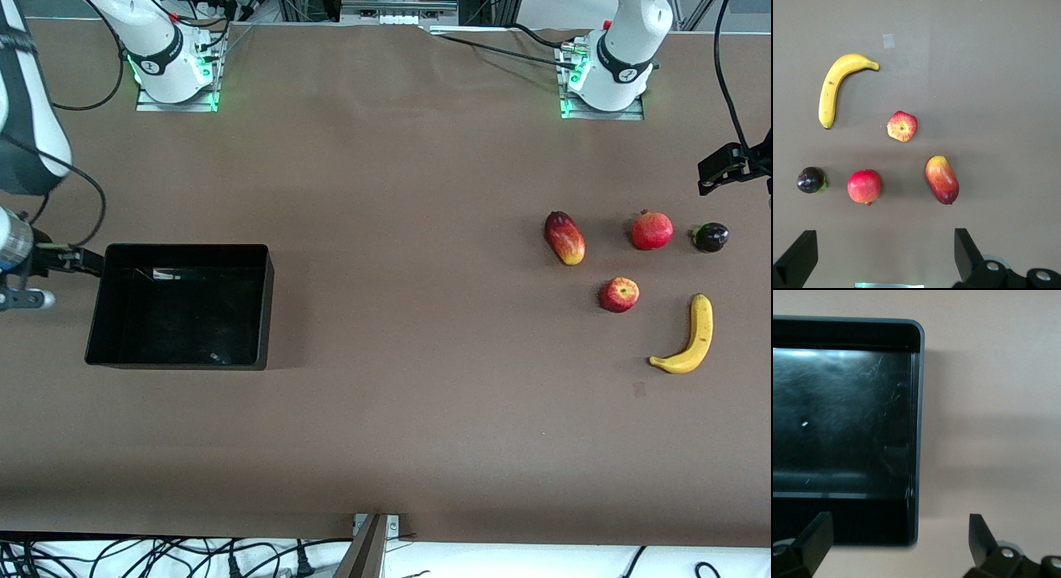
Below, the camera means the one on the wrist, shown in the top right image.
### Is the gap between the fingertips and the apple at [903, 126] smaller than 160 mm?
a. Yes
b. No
b

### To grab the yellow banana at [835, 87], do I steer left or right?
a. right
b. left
b

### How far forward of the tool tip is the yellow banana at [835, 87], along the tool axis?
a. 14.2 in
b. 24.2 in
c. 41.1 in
a

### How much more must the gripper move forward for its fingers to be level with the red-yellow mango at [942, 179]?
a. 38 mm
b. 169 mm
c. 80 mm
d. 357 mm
d

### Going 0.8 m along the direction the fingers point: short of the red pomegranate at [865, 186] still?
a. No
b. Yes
a

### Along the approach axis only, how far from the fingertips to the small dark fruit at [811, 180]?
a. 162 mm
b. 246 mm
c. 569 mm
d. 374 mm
d

